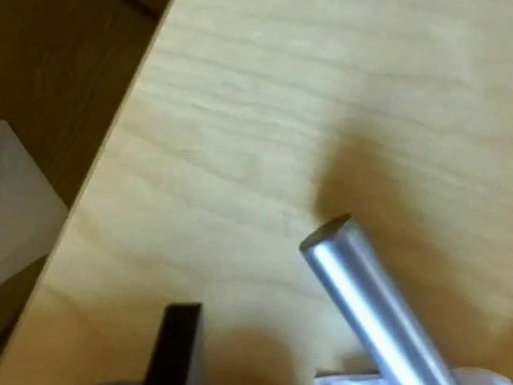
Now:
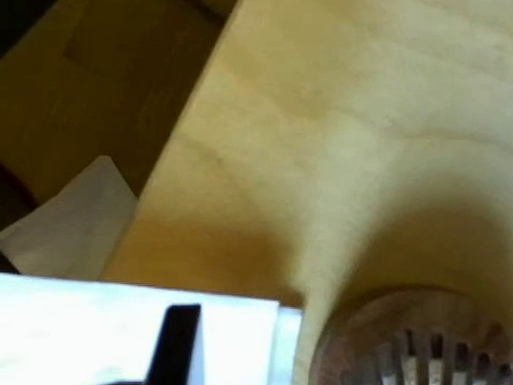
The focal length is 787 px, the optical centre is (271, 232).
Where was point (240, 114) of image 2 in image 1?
[89, 270]
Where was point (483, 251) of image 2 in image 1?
[273, 365]
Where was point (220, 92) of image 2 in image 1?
[73, 254]
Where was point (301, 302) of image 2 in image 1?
out of view
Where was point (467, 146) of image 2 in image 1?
[261, 289]
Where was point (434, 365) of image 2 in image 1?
out of view
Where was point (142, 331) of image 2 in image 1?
out of view
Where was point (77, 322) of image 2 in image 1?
out of view
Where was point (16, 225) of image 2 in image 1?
out of view
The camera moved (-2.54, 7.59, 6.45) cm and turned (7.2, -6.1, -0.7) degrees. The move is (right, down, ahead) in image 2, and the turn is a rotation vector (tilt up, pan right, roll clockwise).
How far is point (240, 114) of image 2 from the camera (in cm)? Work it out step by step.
Match in image 1: (89, 270)
Lens distortion: small
With the camera's turn undone = (89, 270) rotated by (-7.2, 6.1, 0.7) degrees = (173, 367)
Shift in y = 367 - 114 = 253 px
Pixels from centre = 367 - 232 = 135 px
Depth = (focal length * move down - pixels from centre * move ahead) / shift = (787 * 7.59 - 135 * 6.45) / 253 = (5973.33 - 870.75) / 253 = 5102.58 / 253 = 20.2 cm
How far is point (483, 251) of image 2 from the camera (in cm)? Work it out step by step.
Match in image 1: (273, 365)
Lens distortion: small
With the camera's turn undone = (273, 365) rotated by (-7.2, 6.1, 0.7) degrees = (356, 471)
Shift in y = 471 - 251 = 220 px
Pixels from centre = 471 - 232 = 239 px
Depth = (focal length * move down - pixels from centre * move ahead) / shift = (787 * 7.59 - 239 * 6.45) / 220 = (5973.33 - 1541.55) / 220 = 4431.78 / 220 = 20.1 cm
